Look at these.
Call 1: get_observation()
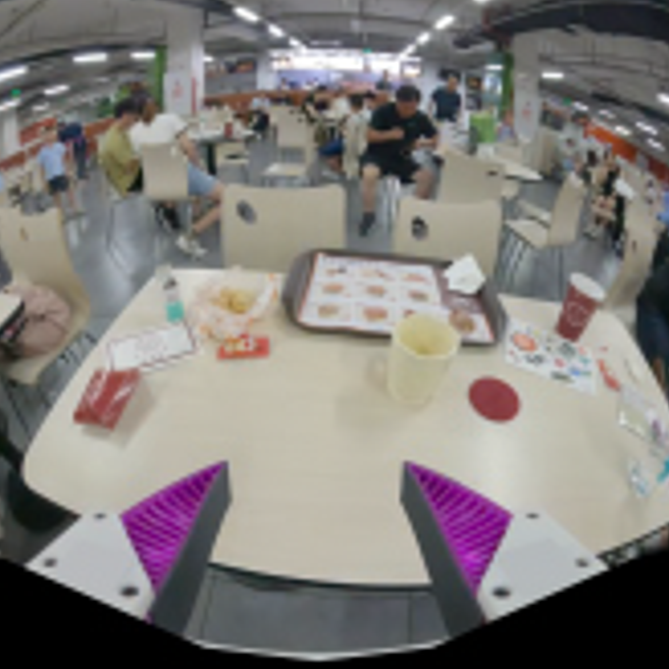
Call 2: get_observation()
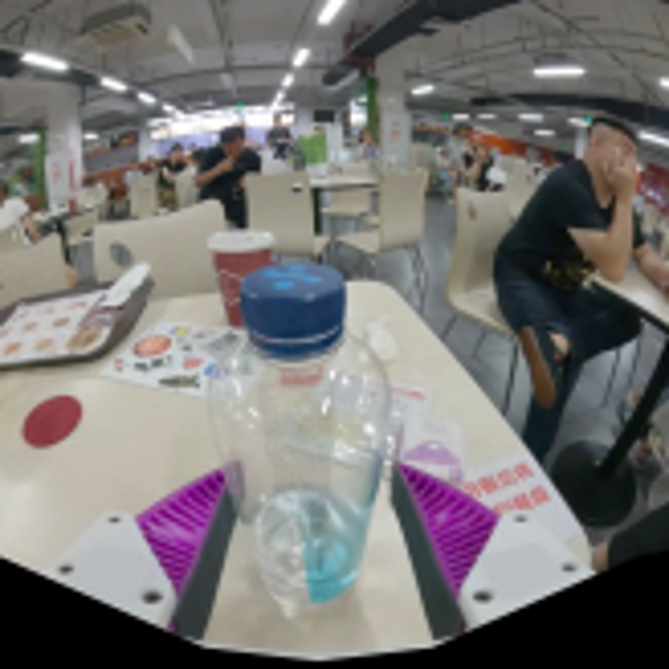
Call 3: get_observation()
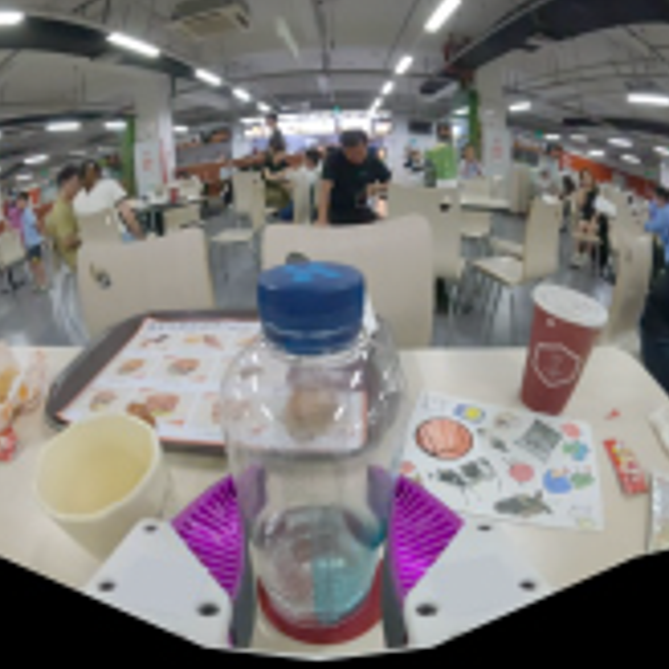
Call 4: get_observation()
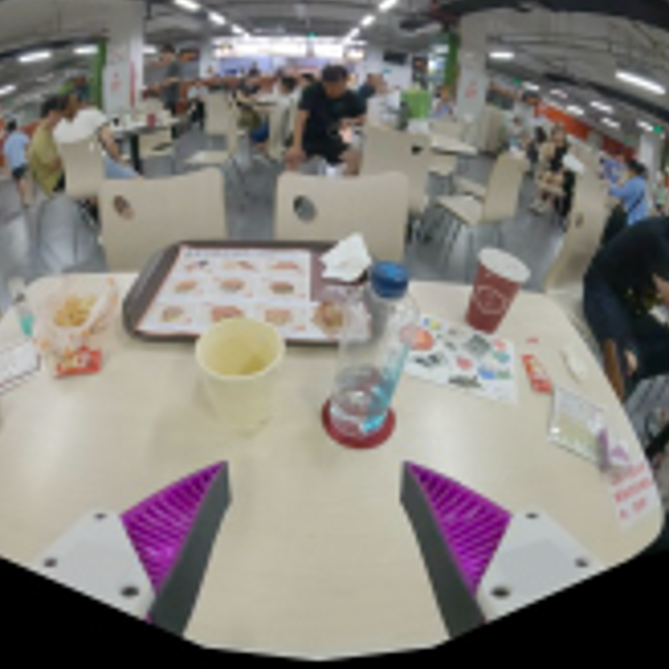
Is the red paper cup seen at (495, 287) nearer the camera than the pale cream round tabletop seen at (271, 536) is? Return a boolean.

false

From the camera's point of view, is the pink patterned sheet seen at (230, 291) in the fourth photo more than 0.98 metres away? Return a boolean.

false

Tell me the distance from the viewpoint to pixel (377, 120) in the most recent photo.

roughly 2.055 metres

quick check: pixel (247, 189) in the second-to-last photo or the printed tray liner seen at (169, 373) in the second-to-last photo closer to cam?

the printed tray liner seen at (169, 373) in the second-to-last photo

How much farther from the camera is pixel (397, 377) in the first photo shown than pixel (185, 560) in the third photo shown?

0.409 metres

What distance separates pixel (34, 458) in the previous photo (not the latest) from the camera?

roughly 0.266 metres

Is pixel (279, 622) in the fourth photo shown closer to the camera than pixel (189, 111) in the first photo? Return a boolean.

true

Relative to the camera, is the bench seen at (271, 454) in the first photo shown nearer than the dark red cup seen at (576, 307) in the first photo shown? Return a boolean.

true

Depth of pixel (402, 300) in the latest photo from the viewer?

roughly 0.270 metres

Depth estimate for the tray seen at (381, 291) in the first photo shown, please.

roughly 0.719 metres

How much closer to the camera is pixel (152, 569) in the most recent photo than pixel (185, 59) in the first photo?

4.724 metres

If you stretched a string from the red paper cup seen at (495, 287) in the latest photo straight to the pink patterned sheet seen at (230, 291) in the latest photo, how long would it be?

roughly 0.435 metres

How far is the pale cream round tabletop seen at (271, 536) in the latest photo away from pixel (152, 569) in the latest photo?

roughly 0.273 metres

